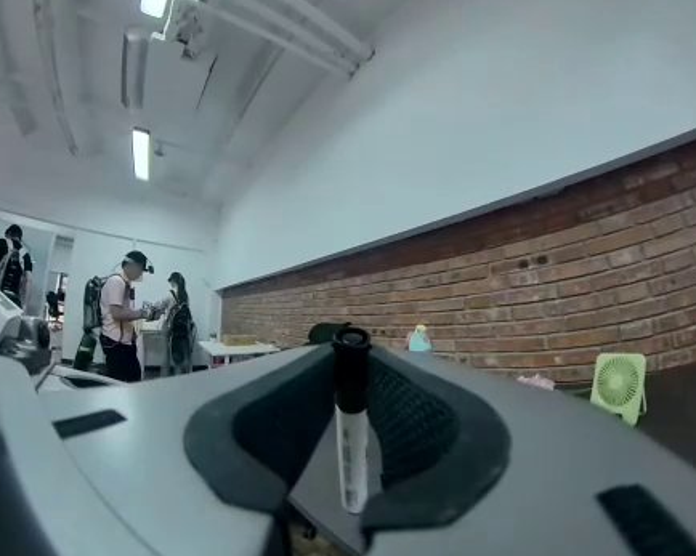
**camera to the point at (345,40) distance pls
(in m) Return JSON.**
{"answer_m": 1.21}

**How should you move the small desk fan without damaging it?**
Grip it gently by its outer frame or base, and avoid pressing on the grille over the blades.

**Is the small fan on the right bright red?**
No, the small fan on the right is light green.

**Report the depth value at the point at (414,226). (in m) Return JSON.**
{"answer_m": 1.05}

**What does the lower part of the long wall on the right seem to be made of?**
It seems to be made of reddish-brown bricks.

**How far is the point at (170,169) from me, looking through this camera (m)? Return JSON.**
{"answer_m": 3.27}

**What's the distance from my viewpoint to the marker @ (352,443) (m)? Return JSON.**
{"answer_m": 0.13}

